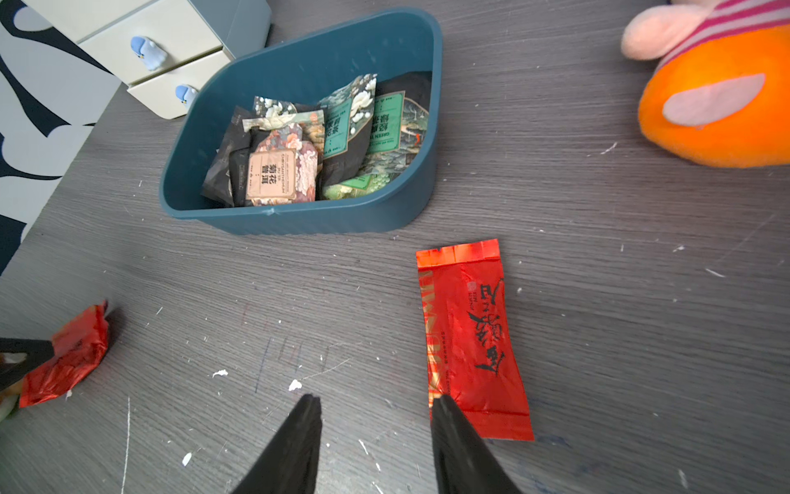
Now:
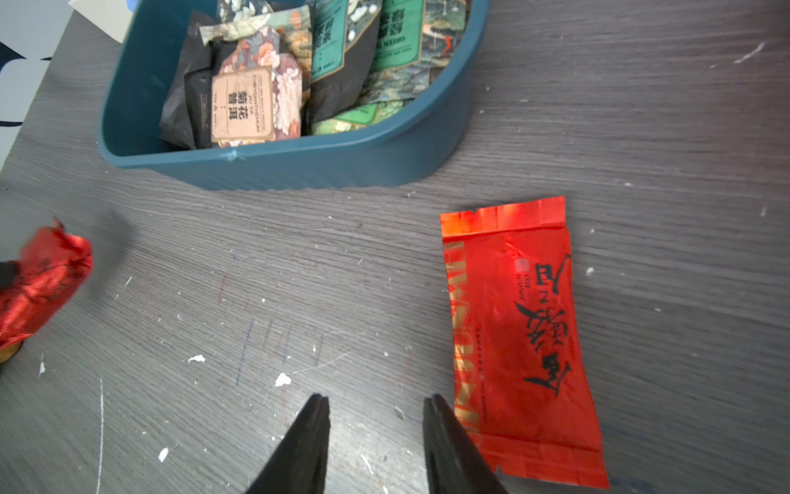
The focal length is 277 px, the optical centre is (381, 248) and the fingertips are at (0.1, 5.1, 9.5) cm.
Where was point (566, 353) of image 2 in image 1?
[502, 345]
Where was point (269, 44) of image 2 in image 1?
[295, 134]
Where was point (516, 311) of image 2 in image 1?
[468, 318]
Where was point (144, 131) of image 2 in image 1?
[191, 190]
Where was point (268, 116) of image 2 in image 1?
[291, 182]
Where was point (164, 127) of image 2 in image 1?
[206, 187]
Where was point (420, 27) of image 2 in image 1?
[399, 127]
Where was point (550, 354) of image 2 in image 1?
[492, 347]
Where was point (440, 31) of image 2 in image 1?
[412, 130]
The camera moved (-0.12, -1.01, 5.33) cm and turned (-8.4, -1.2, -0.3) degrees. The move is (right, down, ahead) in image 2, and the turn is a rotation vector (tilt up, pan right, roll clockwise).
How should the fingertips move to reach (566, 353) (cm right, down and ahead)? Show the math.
Match in image 1: (502, 345)
Lens distortion: small
Without the rotation = (502, 345) rotated by (8.4, 1.2, 0.3) degrees = (504, 303)
Disparity in x = 504 − 566 = -62 px
Pixels from centre = 504 − 381 = 123 px
Depth = (focal length × move right − pixels from centre × move ahead) ÷ disparity = (277 × (-0.12) − 123 × 5.33) ÷ (-62) = (-33.24 − 655.59) ÷ (-62) = -688.83 ÷ (-62) = 11.1 cm
Right of the camera ≈ 7.4 cm
Down from the camera ≈ 3.9 cm
From the fingertips = (right, down, depth) − fingertips = (7.4, 3.9, 11.1) − (0.1, 5.1, 9.5) = (7.3, -1.2, 1.6) cm
Would the fingertips close on that exact spot? no
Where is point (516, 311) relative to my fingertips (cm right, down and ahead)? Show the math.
Match in image 1: (468, 318)
Lens distortion: small
Without the rotation = (468, 318) rotated by (8.4, 1.2, 0.3) degrees = (472, 277)
Disparity in x = 472 − 516 = -44 px
Pixels from centre = 472 − 381 = 91 px
Depth = (focal length × move right − pixels from centre × move ahead) ÷ disparity = (277 × (-0.12) − 91 × 5.33) ÷ (-44) = (-33.24 − 485.03) ÷ (-44) = -518.27 ÷ (-44) = 11.8 cm
Right of the camera ≈ 5.7 cm
Down from the camera ≈ 2.5 cm
From the fingertips = (right, down, depth) − fingertips = (5.7, 2.5, 11.8) − (0.1, 5.1, 9.5) = (5.6, -2.6, 2.3) cm
Would the fingertips close on that exact spot? no
